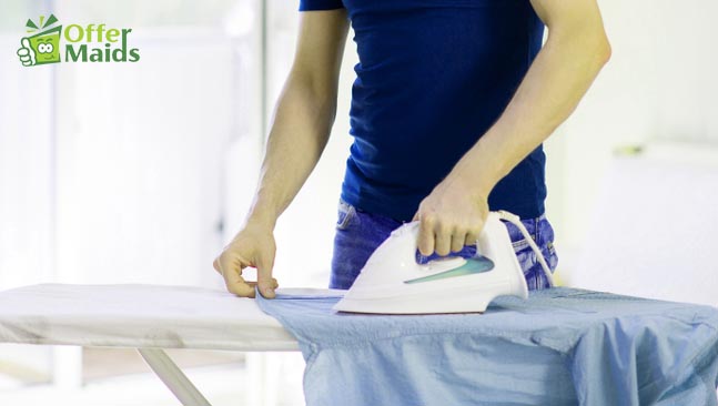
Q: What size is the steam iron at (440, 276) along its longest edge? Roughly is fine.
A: 0.3 metres.
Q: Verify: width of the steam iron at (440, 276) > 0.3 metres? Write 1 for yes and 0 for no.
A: 0
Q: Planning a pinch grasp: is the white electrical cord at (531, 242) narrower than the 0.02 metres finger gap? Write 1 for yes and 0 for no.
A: 1
